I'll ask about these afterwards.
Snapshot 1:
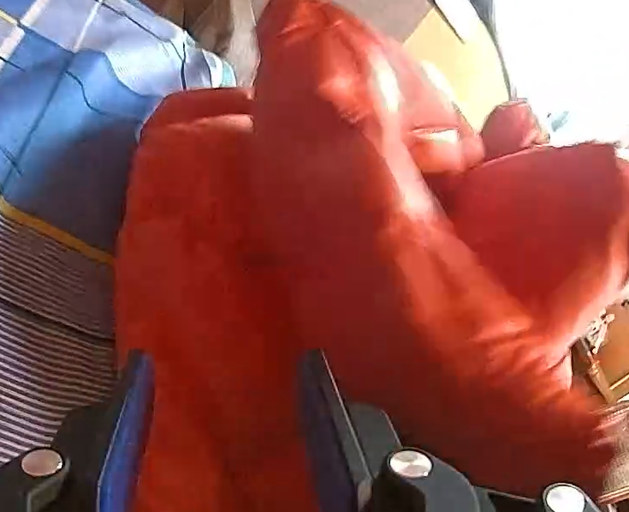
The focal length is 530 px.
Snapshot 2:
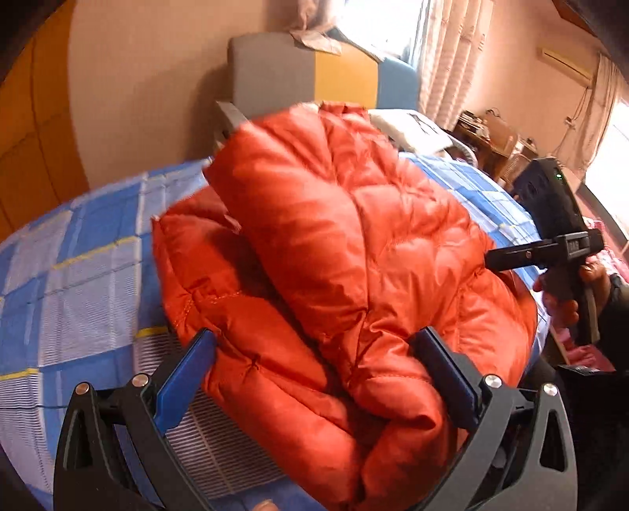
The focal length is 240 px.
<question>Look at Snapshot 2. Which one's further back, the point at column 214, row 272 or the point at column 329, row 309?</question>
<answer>The point at column 214, row 272.</answer>
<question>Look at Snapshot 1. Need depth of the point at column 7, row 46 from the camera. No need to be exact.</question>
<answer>Approx. 25 centimetres.</answer>
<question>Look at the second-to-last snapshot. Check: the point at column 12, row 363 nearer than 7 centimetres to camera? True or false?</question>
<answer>False.</answer>
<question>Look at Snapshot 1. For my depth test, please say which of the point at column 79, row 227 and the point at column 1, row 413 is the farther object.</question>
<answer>The point at column 79, row 227.</answer>
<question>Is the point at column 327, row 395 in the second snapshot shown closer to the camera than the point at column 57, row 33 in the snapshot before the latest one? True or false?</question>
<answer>True.</answer>
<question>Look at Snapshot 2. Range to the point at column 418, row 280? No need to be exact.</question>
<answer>Approx. 11 centimetres.</answer>
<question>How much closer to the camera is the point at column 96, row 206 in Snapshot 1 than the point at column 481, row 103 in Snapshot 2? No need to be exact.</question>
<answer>133 centimetres.</answer>
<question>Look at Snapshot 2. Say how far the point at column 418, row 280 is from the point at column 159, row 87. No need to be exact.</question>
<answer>Approx. 140 centimetres.</answer>
